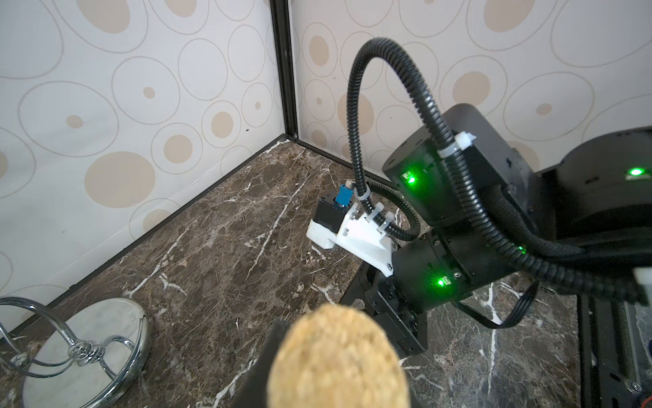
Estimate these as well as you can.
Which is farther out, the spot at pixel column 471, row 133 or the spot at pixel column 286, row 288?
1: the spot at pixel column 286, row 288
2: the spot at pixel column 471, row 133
1
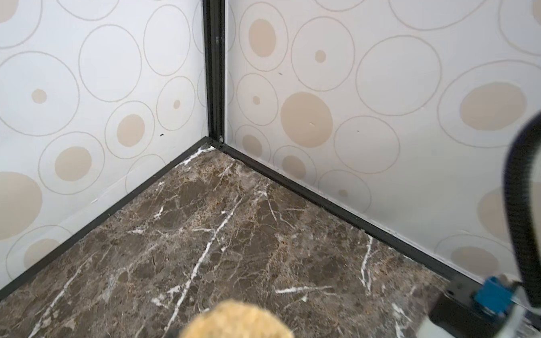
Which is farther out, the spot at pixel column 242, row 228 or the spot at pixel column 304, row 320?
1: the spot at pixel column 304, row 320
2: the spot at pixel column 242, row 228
2
